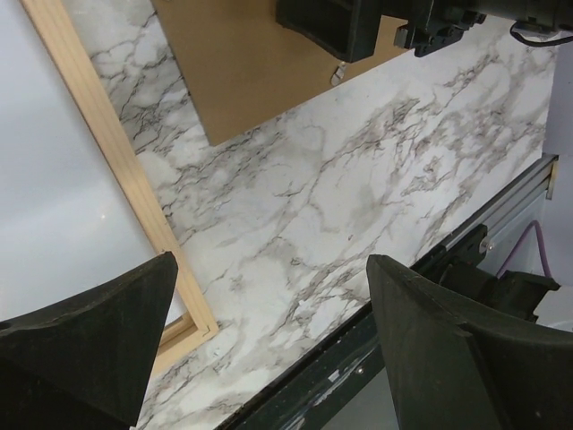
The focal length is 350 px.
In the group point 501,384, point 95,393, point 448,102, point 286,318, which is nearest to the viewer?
point 501,384

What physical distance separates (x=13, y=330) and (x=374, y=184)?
1.067ft

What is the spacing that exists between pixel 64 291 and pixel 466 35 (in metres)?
0.425

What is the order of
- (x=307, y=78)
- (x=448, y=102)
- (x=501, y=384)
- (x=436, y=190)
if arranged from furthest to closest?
(x=436, y=190) → (x=448, y=102) → (x=307, y=78) → (x=501, y=384)

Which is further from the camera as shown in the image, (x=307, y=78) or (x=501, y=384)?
(x=307, y=78)

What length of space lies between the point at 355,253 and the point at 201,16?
26.3 cm

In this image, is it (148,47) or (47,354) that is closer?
(47,354)

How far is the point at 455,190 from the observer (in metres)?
0.452

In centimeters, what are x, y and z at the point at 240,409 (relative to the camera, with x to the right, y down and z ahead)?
(-5.1, 20.1, 36.7)

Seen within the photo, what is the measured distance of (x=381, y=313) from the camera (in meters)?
0.128

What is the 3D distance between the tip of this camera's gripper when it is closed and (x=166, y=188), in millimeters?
122

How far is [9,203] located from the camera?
0.619 ft

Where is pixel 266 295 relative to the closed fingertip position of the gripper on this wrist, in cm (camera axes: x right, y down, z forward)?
(-1.4, 5.1, 17.5)

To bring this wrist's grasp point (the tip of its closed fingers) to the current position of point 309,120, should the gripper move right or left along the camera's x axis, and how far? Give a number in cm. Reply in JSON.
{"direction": "right", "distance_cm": 2.3}

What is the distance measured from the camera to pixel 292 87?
262 mm

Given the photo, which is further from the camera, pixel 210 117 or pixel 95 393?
pixel 210 117

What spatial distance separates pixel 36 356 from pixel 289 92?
0.236 meters

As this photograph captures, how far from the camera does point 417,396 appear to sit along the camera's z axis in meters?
0.096

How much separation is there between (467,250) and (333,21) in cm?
43.2

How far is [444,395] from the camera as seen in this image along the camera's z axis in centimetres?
8.0

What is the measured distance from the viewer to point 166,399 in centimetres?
29.9

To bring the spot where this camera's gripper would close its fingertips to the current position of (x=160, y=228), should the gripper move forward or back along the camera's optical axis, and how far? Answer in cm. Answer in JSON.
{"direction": "forward", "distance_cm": 7.4}

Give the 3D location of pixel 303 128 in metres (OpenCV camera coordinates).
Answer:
(0.011, -0.073, 0.282)

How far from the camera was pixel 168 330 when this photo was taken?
26.8cm

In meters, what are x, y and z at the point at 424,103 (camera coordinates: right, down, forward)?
(0.140, -0.119, 0.358)

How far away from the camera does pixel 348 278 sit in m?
0.387

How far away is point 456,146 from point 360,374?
1.041 ft
